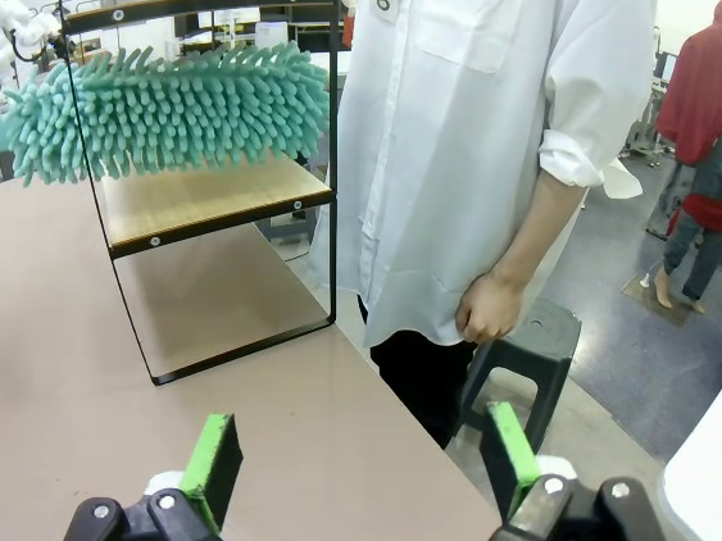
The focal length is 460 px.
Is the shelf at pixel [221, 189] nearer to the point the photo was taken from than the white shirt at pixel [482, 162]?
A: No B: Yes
B

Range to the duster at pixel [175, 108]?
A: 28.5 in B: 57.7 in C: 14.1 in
C

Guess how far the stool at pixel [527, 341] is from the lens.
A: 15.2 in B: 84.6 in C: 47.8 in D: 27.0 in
C

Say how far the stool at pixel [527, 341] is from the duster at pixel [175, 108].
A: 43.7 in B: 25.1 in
A

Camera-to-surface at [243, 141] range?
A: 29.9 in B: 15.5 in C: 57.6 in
B

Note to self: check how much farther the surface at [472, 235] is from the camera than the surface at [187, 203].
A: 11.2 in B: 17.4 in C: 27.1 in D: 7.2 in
D

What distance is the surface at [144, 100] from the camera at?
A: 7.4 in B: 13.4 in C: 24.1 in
B

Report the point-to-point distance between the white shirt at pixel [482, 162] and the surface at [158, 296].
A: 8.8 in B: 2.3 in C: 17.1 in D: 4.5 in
C

